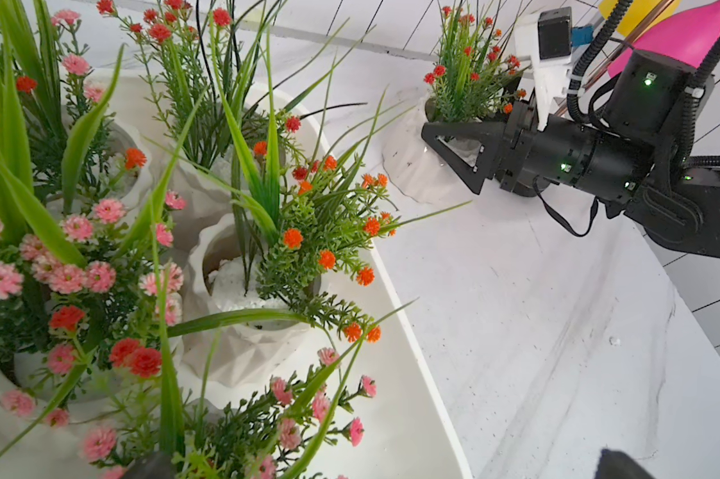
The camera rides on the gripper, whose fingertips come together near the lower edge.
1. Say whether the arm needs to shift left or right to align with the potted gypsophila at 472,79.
Right.
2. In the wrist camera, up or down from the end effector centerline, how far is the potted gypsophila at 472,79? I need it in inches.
Up by 0.8 inches.
